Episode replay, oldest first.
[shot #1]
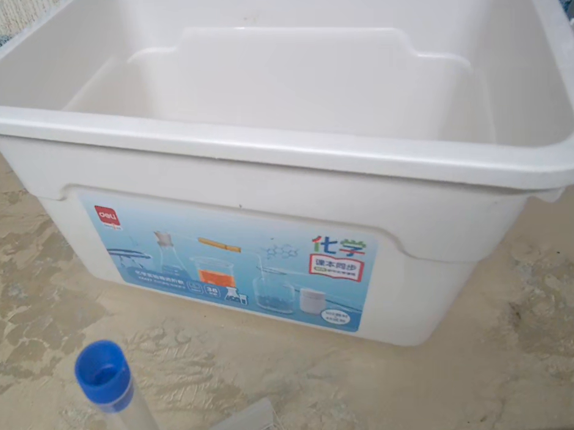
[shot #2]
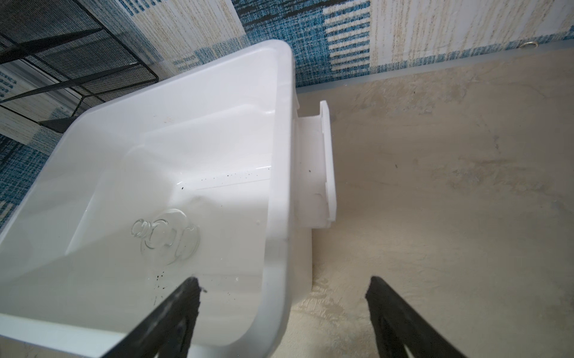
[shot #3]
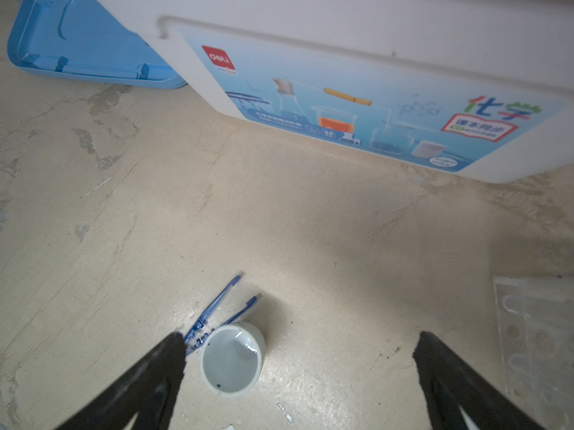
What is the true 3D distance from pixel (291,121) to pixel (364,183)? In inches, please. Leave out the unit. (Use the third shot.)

3.2

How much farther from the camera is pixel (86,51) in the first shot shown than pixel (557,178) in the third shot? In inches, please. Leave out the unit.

5.5

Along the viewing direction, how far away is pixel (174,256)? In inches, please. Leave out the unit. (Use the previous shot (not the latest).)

13.4

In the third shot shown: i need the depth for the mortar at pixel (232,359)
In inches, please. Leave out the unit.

7.8

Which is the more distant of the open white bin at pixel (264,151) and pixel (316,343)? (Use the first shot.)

pixel (316,343)

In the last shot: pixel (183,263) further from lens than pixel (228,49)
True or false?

true

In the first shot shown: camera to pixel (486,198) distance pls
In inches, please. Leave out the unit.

7.3

